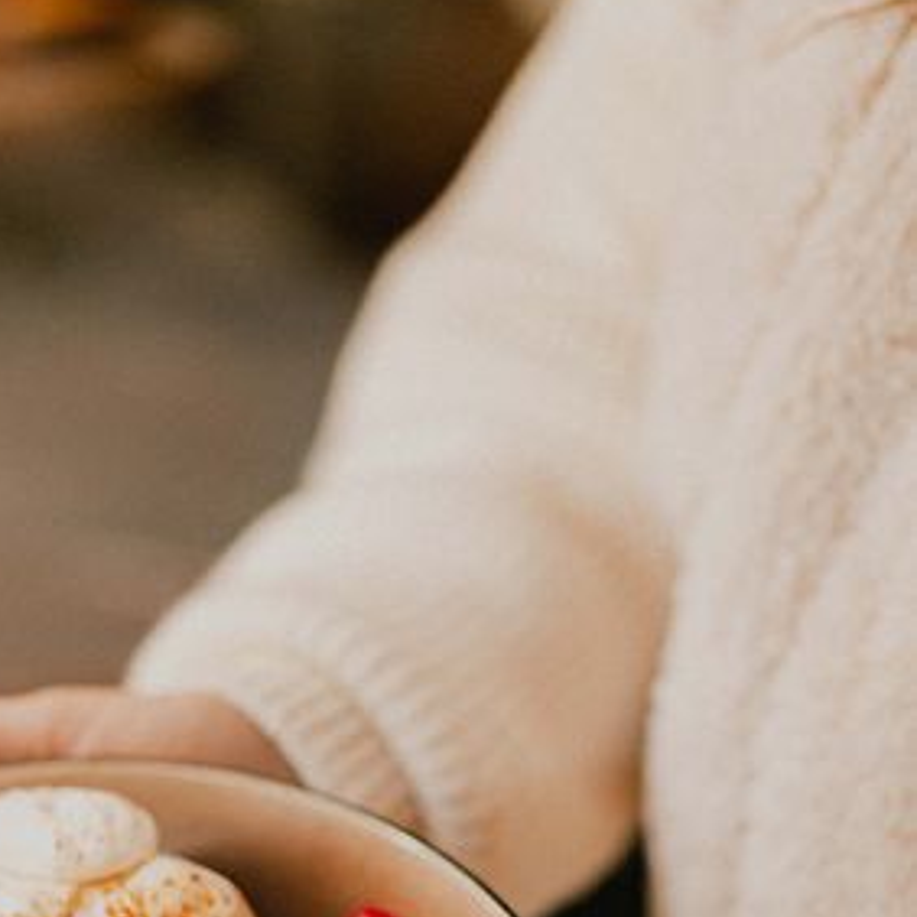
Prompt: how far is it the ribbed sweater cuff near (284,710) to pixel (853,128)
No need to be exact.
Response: ~20 cm

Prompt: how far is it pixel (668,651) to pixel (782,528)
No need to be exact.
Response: ~7 cm

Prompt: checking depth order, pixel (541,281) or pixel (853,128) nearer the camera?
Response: pixel (853,128)

